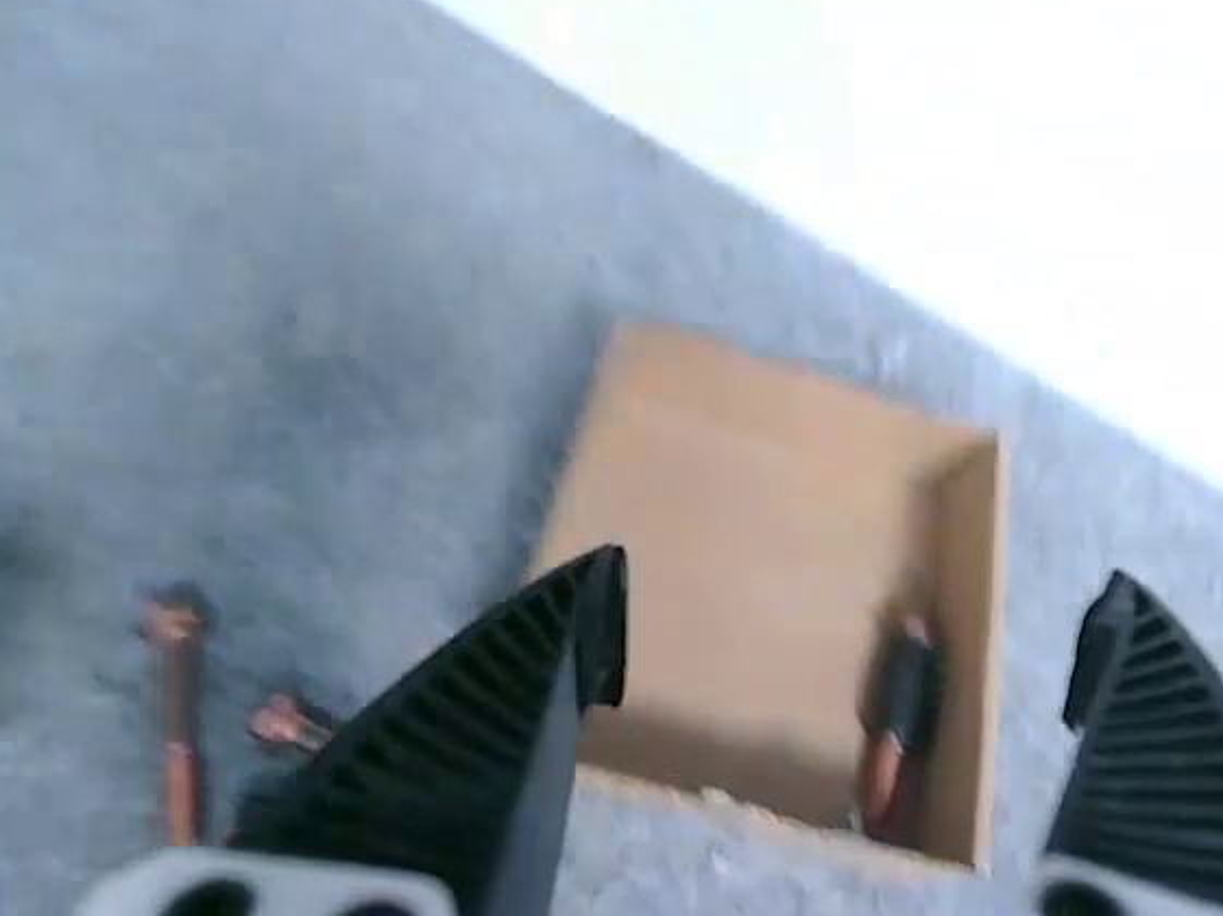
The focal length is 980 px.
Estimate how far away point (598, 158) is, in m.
0.461
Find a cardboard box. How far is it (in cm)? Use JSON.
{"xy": [783, 507], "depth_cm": 39.6}
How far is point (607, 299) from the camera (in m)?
0.426
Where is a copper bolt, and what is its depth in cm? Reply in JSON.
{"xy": [173, 622], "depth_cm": 33.3}
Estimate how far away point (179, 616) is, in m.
0.334
